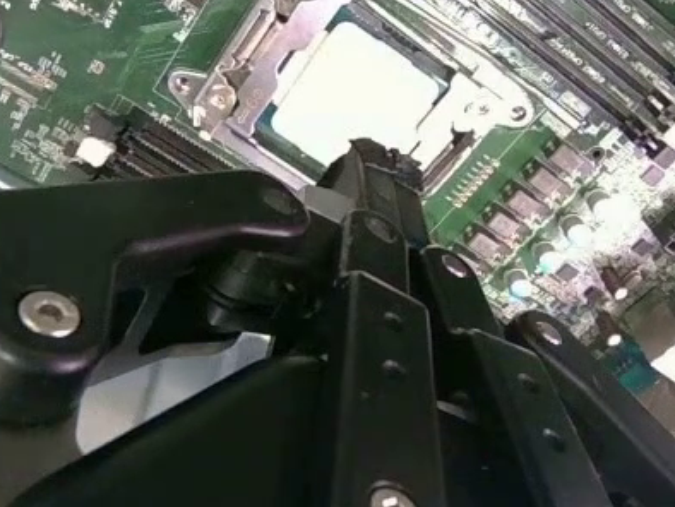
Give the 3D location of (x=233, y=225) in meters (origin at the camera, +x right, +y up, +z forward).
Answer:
(-0.015, 0.004, 0.099)

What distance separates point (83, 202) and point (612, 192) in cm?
19.9

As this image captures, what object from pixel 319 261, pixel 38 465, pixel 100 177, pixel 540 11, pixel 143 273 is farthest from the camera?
pixel 100 177

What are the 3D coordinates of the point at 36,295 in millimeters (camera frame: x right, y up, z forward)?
(-31, -4, 70)

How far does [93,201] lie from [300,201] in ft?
0.149

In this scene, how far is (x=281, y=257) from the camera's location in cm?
10.8

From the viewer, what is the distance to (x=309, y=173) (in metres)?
0.230

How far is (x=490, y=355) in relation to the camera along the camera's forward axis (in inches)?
3.82

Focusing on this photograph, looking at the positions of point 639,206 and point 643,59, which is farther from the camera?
point 639,206

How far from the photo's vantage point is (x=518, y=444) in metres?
0.082

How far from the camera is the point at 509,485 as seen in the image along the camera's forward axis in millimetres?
80

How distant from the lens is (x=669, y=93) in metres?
0.209

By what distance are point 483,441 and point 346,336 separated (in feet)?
0.075

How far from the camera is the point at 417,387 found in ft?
0.270

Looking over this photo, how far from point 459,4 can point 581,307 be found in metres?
0.128

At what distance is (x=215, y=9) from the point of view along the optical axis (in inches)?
8.00

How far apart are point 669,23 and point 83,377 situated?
197 millimetres

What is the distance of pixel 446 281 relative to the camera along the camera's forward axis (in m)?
0.118

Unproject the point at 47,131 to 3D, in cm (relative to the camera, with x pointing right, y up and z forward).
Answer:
(-9.8, 4.1, 22.5)

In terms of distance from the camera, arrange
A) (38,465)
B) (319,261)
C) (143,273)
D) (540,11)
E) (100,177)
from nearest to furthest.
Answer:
1. (38,465)
2. (143,273)
3. (319,261)
4. (540,11)
5. (100,177)

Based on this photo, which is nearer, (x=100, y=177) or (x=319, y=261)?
(x=319, y=261)

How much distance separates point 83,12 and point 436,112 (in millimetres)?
114

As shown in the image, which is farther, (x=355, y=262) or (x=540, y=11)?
(x=540, y=11)
